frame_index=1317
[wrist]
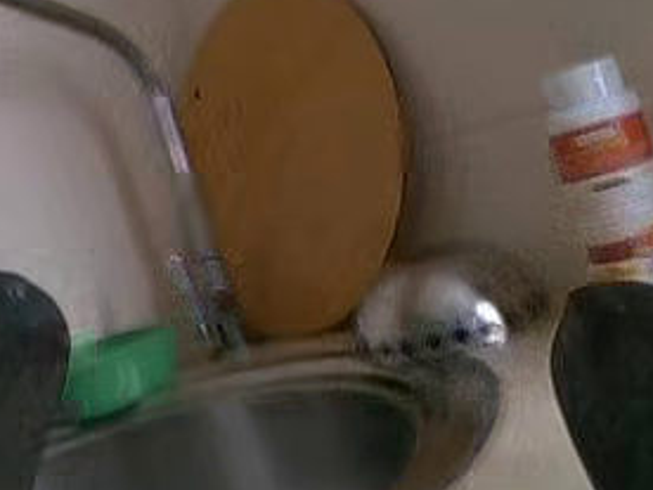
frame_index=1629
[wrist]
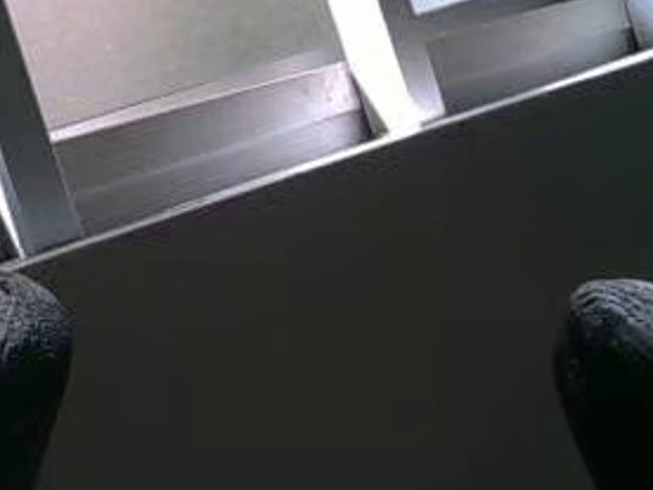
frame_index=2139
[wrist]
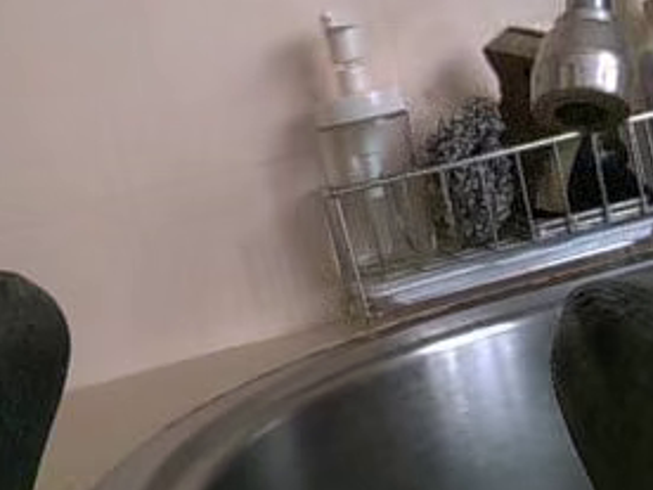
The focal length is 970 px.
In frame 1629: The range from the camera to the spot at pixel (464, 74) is 454 mm.
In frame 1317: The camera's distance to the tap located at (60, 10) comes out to 764 mm.
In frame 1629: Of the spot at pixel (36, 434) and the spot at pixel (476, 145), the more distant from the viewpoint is the spot at pixel (476, 145).
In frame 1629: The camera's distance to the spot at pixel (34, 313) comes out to 89 mm.
